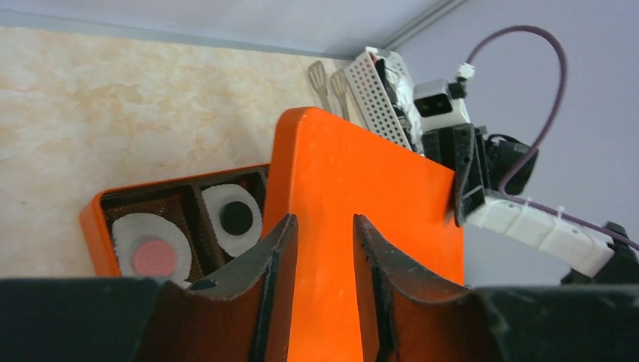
Which way should I jog the tool to line it up with the white link located at (542,226), left or right?
Answer: Right
Left of the end effector or right of it, where's the white connector located at (465,70)?
Answer: Right
how far ahead of the gripper tips is the white connector located at (465,70) along its axis
Answer in centimeters. No need to be exact.
Answer: 27 centimeters
